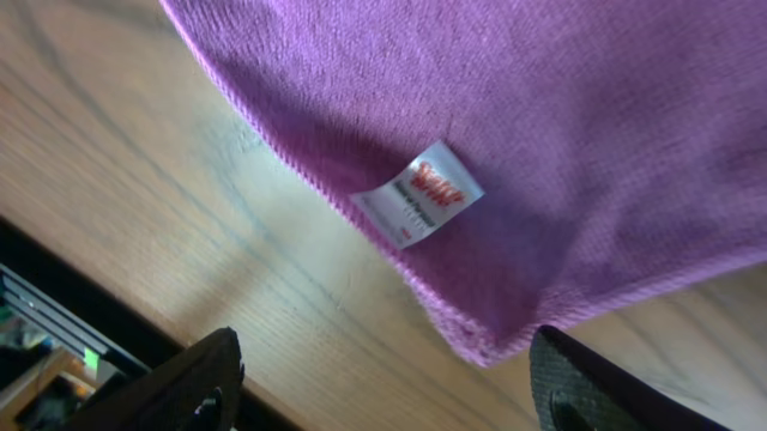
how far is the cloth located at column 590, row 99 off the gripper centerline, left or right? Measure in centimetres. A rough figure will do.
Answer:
right by 5
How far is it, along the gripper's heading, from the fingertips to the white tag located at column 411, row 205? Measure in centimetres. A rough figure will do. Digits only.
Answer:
3
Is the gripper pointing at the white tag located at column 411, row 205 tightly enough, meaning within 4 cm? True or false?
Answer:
true
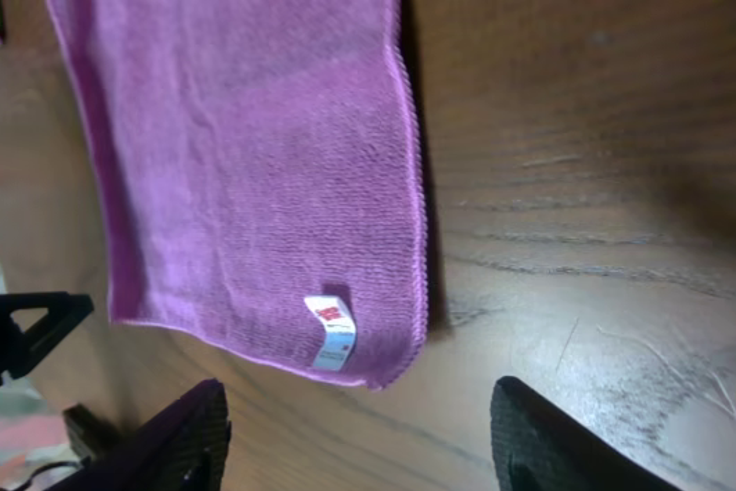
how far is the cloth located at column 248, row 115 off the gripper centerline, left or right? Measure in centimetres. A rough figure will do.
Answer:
left by 5
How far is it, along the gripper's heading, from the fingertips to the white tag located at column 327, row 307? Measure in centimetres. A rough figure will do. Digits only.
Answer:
10
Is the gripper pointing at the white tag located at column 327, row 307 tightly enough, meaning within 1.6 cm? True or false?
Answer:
false
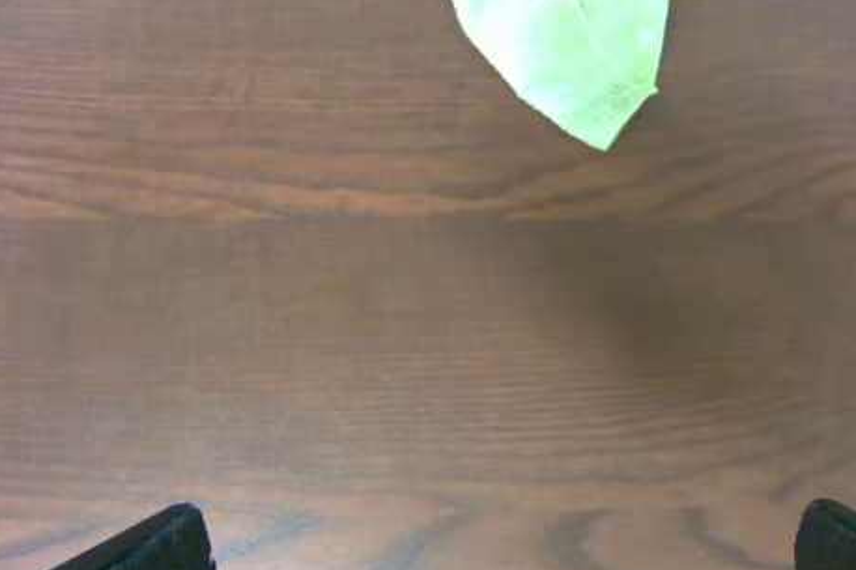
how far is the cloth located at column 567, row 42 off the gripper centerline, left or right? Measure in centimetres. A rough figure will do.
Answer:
right by 5
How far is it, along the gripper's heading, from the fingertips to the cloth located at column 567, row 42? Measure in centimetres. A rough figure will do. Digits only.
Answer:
37
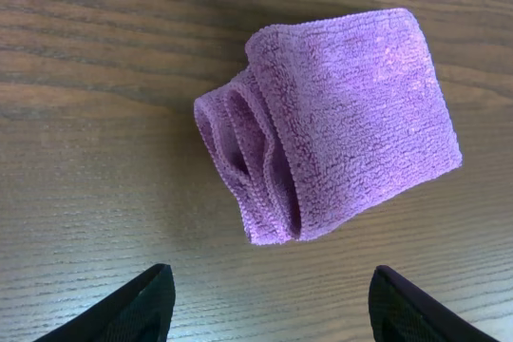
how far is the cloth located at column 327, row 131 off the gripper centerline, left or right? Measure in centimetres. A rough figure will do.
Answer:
right by 3
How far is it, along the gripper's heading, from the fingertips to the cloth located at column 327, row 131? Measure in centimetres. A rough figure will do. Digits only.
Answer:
7
